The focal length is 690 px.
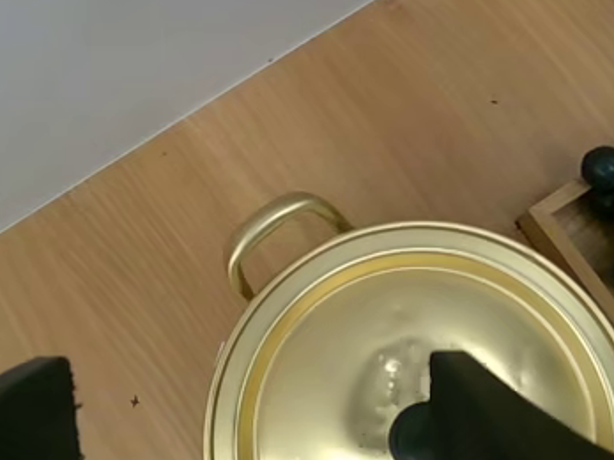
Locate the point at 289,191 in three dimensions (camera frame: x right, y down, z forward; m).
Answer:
(-0.009, -0.021, 0.372)

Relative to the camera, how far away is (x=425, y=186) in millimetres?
366

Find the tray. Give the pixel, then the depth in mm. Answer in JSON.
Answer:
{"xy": [600, 260], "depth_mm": 340}

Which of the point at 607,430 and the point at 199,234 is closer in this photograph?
the point at 607,430

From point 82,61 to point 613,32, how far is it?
11.11 inches

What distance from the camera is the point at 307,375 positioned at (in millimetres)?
277

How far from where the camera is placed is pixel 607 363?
26.7 centimetres

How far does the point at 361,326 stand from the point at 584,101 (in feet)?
0.628

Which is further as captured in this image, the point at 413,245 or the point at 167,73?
the point at 167,73

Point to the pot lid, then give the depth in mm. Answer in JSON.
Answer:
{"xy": [353, 400], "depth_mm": 271}

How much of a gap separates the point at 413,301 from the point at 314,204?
2.23 inches

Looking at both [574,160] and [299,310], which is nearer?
[299,310]

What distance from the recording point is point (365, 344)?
10.93 inches

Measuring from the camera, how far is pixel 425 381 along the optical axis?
0.269 metres

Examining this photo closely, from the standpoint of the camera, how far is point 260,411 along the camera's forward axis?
277mm

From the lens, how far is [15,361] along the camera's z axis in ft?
1.186

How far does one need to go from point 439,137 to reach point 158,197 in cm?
15.6

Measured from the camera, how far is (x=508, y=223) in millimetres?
358

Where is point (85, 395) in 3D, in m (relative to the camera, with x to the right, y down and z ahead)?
(-0.112, 0.084, 0.354)
